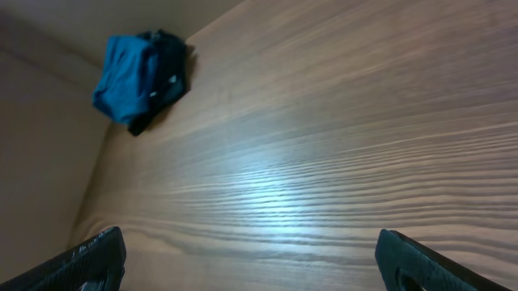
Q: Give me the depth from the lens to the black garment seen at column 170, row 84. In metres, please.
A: About 0.730 metres
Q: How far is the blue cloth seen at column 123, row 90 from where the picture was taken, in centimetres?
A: About 72.0 centimetres
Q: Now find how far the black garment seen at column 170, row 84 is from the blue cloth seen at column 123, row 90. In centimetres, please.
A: About 12.9 centimetres
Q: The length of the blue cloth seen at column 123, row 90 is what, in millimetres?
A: About 248 millimetres
